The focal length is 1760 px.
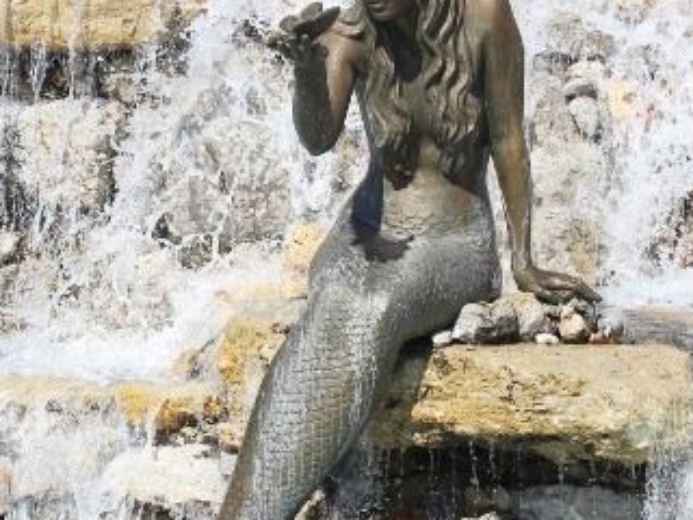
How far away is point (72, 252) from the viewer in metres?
8.78

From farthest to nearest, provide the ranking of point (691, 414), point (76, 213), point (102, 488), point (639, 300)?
point (76, 213)
point (639, 300)
point (102, 488)
point (691, 414)

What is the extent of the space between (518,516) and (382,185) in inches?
44.9

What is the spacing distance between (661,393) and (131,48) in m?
4.74

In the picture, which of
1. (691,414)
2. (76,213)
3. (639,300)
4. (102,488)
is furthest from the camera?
(76,213)

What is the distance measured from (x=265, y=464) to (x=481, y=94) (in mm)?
1363

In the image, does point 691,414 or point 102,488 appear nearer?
point 691,414

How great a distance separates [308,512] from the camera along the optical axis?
5.68 m

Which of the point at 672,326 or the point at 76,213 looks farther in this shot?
the point at 76,213

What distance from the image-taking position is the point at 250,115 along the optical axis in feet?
29.8

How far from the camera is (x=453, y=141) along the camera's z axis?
5.52 m

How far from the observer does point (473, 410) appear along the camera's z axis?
526 centimetres

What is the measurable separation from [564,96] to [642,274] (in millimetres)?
1111

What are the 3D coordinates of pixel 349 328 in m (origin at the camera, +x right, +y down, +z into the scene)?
(0.01, 0.20, 5.21)

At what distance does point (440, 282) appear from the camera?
545 centimetres

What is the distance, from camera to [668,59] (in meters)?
8.87

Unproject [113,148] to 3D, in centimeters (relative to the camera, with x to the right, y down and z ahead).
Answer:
(-119, -57, 894)

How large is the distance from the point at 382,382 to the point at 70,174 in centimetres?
403

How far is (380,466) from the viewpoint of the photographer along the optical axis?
5.60 metres

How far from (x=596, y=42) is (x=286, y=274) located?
219 centimetres

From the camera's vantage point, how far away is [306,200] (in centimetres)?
858

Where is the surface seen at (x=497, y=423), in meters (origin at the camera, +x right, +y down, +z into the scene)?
(0.45, 0.49, 5.23)
